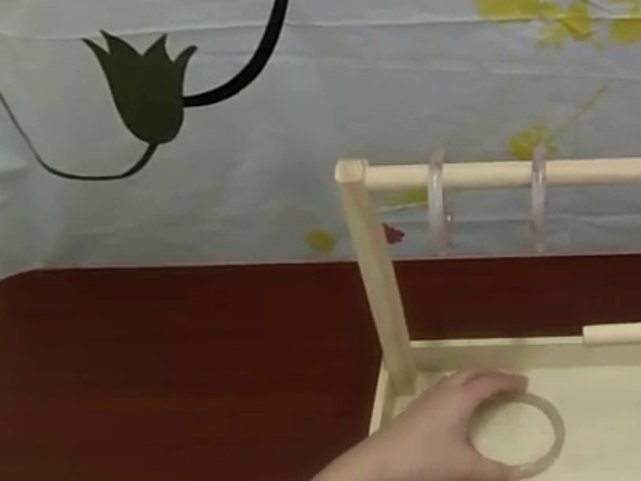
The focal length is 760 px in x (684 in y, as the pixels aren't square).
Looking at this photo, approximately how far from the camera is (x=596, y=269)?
0.69 meters

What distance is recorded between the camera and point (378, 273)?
0.50 m

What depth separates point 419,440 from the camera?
1.588 feet

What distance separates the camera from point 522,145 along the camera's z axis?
57.5 cm

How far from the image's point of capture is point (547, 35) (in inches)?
19.61

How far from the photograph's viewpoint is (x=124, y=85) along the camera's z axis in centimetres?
60.0

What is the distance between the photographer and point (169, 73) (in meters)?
0.59

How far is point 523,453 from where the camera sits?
0.55 meters

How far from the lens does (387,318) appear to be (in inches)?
21.19

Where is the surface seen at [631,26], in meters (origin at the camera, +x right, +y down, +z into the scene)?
(0.207, -0.162, 0.476)
